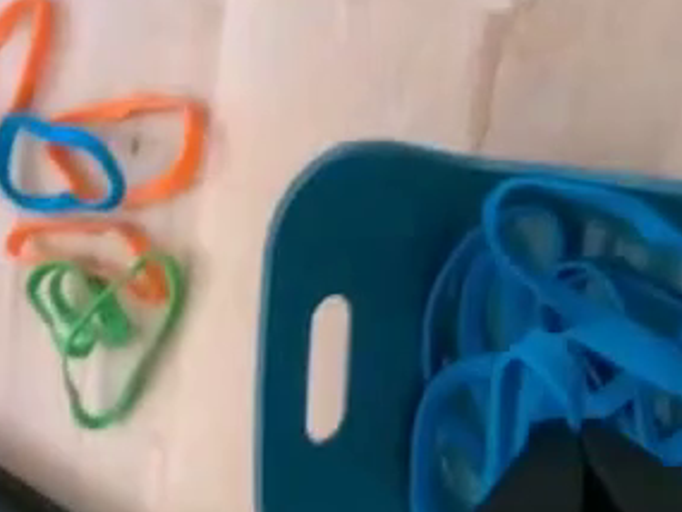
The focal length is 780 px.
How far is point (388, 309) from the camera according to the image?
0.615 ft

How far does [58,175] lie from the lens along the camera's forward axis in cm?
30.1

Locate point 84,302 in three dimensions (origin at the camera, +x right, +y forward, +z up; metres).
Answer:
(-0.088, 0.295, -0.017)

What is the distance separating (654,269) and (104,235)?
0.637 ft

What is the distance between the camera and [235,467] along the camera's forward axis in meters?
0.262

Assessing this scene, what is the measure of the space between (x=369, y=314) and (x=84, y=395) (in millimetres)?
161

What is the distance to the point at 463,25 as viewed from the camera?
0.649ft

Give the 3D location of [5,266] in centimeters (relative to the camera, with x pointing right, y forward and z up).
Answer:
(-12.5, 32.8, -0.6)

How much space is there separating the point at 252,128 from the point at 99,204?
0.222 ft

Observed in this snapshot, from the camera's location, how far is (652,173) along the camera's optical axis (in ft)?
0.557

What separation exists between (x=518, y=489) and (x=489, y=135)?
5.16 inches

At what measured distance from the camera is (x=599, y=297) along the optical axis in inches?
6.54

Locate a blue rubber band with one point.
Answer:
(453,455)

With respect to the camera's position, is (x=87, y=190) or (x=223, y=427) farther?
(x=87, y=190)

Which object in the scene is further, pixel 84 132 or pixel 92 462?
pixel 92 462

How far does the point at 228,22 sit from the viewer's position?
24.7cm

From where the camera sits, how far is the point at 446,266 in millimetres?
192

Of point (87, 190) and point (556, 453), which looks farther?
point (87, 190)
